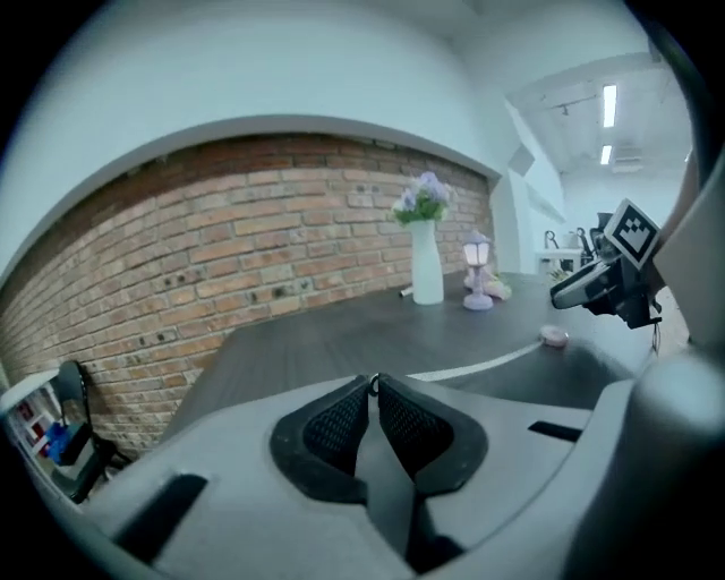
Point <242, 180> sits 45.7 centimetres from the camera.
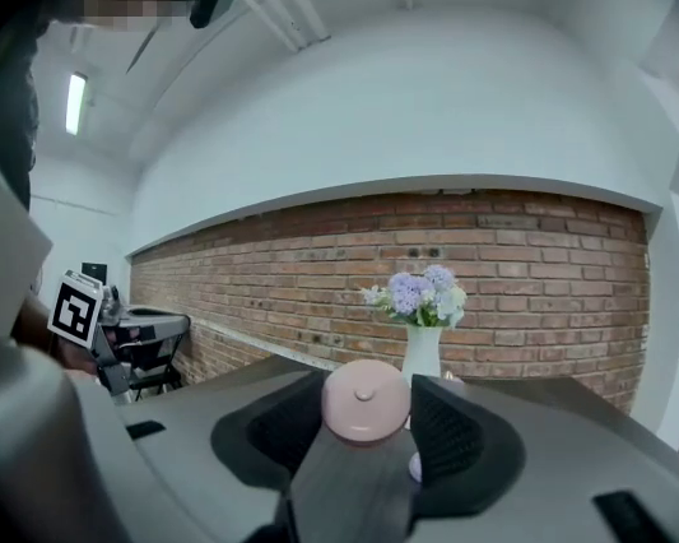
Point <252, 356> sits 93.1 centimetres from the camera.
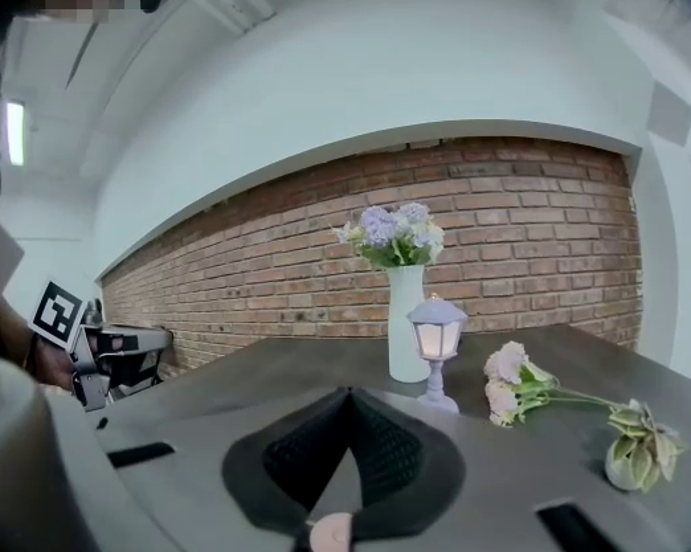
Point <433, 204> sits 62.1 centimetres from the camera.
